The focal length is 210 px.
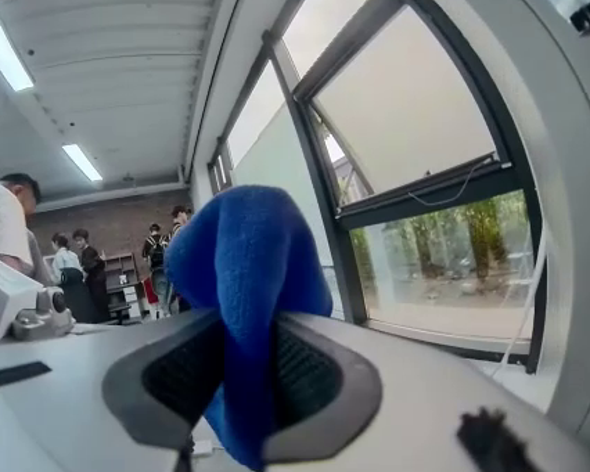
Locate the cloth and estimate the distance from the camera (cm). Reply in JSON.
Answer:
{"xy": [240, 265], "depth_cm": 9.2}

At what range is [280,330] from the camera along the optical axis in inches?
3.53

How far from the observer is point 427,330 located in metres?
0.992

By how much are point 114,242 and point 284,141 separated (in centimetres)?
370.3

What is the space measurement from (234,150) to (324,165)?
1.639 metres

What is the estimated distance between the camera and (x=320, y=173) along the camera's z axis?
3.853ft

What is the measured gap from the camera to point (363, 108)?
1.028 meters

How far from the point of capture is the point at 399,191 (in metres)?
0.855

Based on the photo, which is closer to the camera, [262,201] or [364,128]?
[262,201]

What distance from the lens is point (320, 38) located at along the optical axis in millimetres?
934

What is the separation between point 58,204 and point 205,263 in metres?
4.758

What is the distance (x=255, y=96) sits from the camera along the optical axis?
166.0 cm

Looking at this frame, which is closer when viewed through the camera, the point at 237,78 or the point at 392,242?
the point at 392,242

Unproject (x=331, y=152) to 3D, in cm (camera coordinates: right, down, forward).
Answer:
(23.5, -49.4, 122.1)

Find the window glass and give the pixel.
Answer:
(434,148)

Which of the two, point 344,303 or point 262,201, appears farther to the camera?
point 344,303

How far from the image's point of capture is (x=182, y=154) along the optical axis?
3047mm

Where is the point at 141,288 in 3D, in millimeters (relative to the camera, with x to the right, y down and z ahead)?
(-2578, 1011, 3016)

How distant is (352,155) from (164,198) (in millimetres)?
3747
